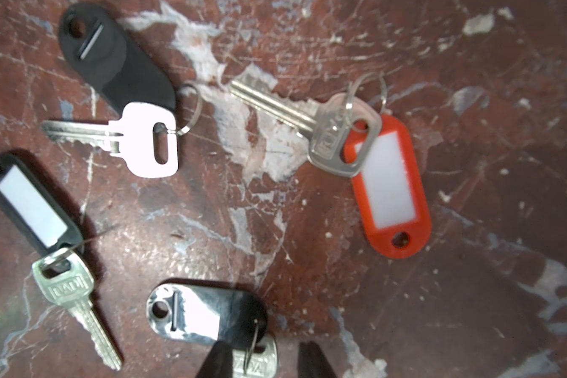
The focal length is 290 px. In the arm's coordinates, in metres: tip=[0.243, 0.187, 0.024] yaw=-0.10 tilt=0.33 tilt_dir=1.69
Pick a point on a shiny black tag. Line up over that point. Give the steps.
Shiny black tag: pixel (205, 317)
Where the gripper would land: (269, 321)
Offset right in the image ≈ -0.025 m
Offset up in the image ≈ 0.001 m
Image right, in the arm's axes = (cos(yaw), sin(yaw)) = (cos(-0.10), sin(-0.10)) = (0.995, -0.100)
Image up, in the arm's axes = (-sin(yaw), cos(yaw)) = (0.100, 0.995)
Move = offset right × image right + offset up × image up = -0.025 × (0.995, -0.100) + 0.001 × (0.100, 0.995) = (-0.025, 0.003) m
Goal = tip + move = (0.243, 0.187) + (-0.025, 0.003) = (0.218, 0.190) m
Distance to move = √((-0.025)² + 0.003²) = 0.025 m
Lined up to begin with (within 0.02 m)? 0.025 ≥ 0.02, so no
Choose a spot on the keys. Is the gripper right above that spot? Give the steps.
Keys: pixel (148, 141)
Where the gripper would land: (269, 321)
Offset right in the image ≈ -0.044 m
Offset up in the image ≈ 0.066 m
Image right, in the arm's axes = (cos(yaw), sin(yaw)) = (cos(-0.10), sin(-0.10)) = (0.995, -0.100)
Image up, in the arm's axes = (-sin(yaw), cos(yaw)) = (0.100, 0.995)
Move = offset right × image right + offset up × image up = -0.044 × (0.995, -0.100) + 0.066 × (0.100, 0.995) = (-0.037, 0.070) m
Goal = tip + move = (0.243, 0.187) + (-0.037, 0.070) = (0.206, 0.257) m
Distance to move = √((-0.037)² + 0.070²) = 0.079 m
Lined up (within 0.02 m)? 0.079 ≥ 0.02, so no
